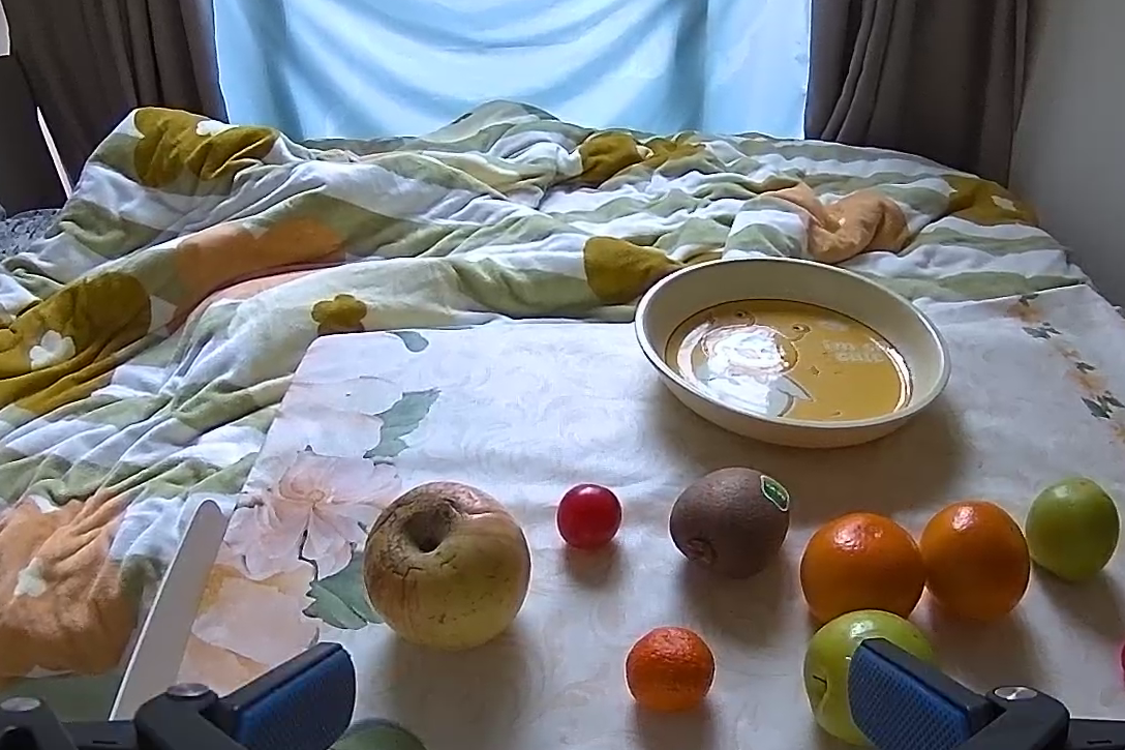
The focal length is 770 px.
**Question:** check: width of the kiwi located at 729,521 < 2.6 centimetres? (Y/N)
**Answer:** N

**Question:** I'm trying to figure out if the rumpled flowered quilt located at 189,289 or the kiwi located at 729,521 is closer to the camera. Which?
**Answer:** Between the rumpled flowered quilt located at 189,289 and the kiwi located at 729,521, the one that comes first in depth is the kiwi.

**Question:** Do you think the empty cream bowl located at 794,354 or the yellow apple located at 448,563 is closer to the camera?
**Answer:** Between the empty cream bowl located at 794,354 and the yellow apple located at 448,563, the one that comes first in depth is the yellow apple.

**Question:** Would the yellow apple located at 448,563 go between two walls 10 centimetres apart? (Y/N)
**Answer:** Y

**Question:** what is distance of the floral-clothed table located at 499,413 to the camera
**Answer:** The distance from the camera to the floral-clothed table located at 499,413 is 45.1 centimetres.

